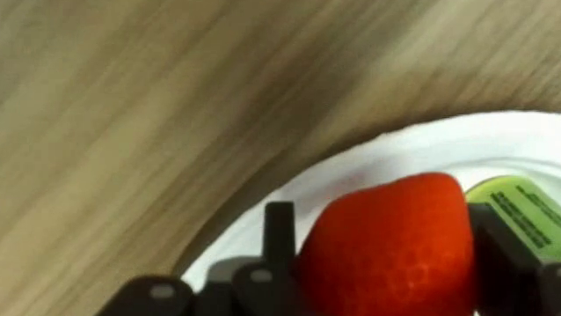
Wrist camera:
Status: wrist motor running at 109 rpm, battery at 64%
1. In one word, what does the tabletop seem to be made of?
Wood
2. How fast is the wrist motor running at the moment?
109 rpm
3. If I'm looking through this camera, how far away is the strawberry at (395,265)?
14.0 cm
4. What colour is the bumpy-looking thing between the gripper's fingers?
Bright red
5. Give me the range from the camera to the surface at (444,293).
14.2 cm
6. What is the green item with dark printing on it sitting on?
A white plate
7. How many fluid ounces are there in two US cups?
16 fluid ounces
